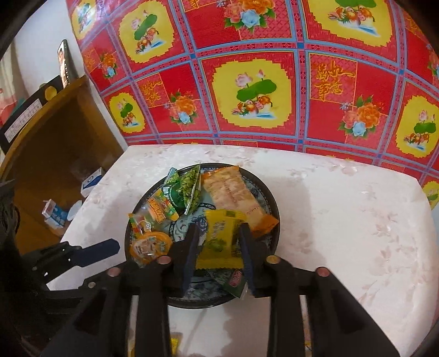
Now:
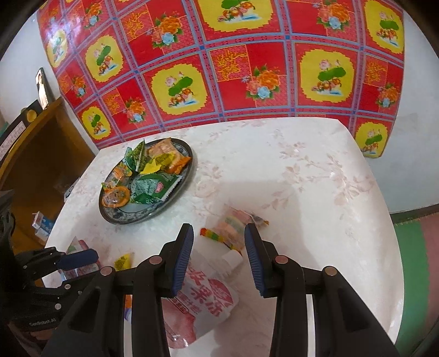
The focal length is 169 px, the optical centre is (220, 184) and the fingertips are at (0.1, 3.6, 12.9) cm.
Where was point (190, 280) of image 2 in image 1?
out of view
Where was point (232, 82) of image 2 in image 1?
[328, 105]
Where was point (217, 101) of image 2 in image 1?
[302, 123]
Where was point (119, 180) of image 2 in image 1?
[157, 222]
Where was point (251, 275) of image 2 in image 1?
out of view
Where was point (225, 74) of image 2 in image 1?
[322, 92]
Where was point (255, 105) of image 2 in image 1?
[345, 140]
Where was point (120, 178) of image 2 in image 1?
[159, 221]
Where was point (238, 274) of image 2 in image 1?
out of view
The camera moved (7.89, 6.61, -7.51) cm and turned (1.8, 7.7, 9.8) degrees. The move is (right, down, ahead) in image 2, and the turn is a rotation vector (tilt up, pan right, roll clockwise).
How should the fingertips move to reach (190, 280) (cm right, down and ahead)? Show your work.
Same point in image 1: out of view, so can't triangulate
Estimated depth ≈ 11.2 cm
Right of the camera ≈ -2.3 cm
Down from the camera ≈ 7.4 cm
Offset = (right, down, depth) - fingertips = (-2.3, 7.4, 11.2) - (0.1, 3.6, 12.9) = (-2.4, 3.8, -1.7) cm
Between the fingers? no
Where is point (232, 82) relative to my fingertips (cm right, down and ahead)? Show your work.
Same point in image 1: (328, 105)
Lens distortion: too large to triangulate
Estimated depth ≈ 27.2 cm
Right of the camera ≈ 2.2 cm
Down from the camera ≈ -18.7 cm
Offset = (right, down, depth) - fingertips = (2.2, -18.7, 27.2) - (0.1, 3.6, 12.9) = (2.1, -22.3, 14.3) cm
Between the fingers? no
